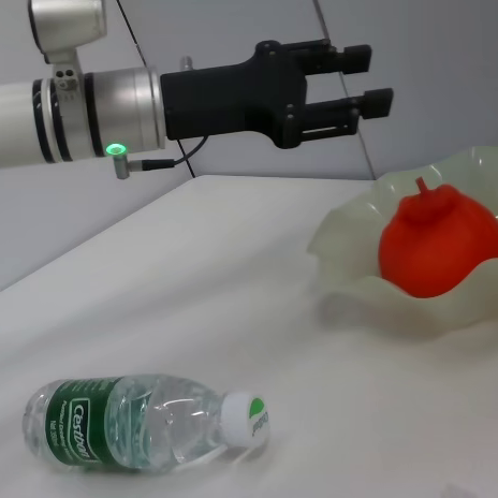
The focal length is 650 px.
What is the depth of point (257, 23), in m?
0.775
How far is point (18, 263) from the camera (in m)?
0.970
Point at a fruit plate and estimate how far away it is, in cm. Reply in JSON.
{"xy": [346, 239], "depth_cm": 53.2}
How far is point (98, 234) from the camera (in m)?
1.010
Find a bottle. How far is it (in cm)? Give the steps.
Position in the image: (145, 422)
Opposite edges: (145, 376), (145, 470)
Apparent size = 470 - 376 = 94 px
Actual size ≈ 5.9 cm
Depth = focal length * actual size / apparent size = 650 * 5.9 / 94 = 40.8 cm
